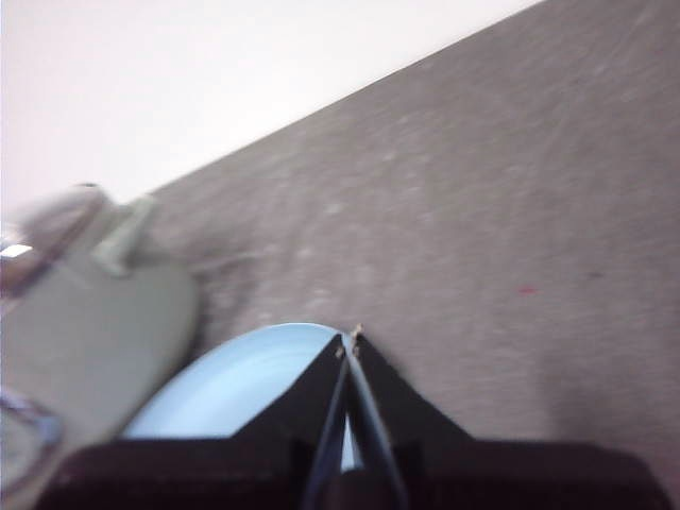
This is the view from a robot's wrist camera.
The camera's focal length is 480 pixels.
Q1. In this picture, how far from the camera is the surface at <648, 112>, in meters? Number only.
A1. 0.349

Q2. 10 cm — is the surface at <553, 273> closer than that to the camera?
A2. No

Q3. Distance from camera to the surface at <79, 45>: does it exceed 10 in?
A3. Yes

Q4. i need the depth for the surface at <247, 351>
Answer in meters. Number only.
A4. 0.343

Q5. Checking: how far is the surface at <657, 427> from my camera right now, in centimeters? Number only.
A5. 19.4

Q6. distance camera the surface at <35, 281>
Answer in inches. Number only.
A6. 11.8

